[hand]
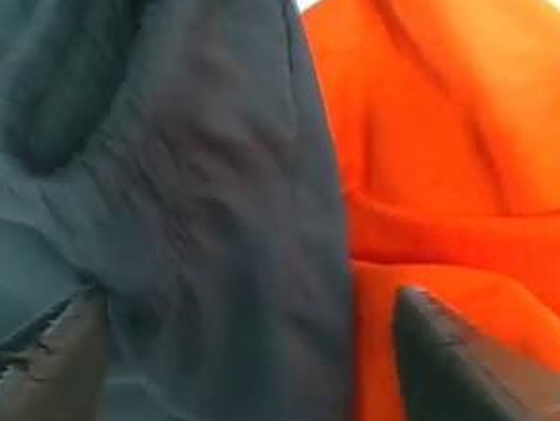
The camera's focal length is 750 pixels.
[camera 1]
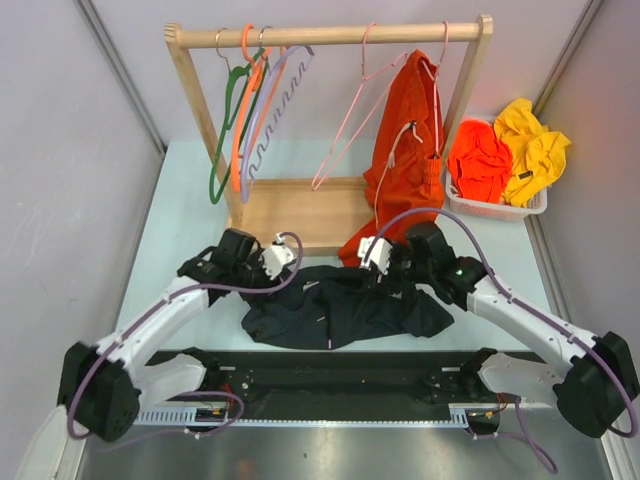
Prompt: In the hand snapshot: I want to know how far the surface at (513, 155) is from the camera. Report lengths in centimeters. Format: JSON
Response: {"value_cm": 24.8}

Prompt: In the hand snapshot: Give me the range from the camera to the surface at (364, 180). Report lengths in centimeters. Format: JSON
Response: {"value_cm": 27.7}

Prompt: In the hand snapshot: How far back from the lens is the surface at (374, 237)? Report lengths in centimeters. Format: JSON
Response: {"value_cm": 25.7}

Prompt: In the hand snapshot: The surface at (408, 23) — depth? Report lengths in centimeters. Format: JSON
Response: {"value_cm": 25.9}

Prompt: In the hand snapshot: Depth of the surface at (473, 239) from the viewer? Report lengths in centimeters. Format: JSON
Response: {"value_cm": 24.1}

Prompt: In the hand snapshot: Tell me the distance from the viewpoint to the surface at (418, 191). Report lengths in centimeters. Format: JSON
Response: {"value_cm": 26.5}

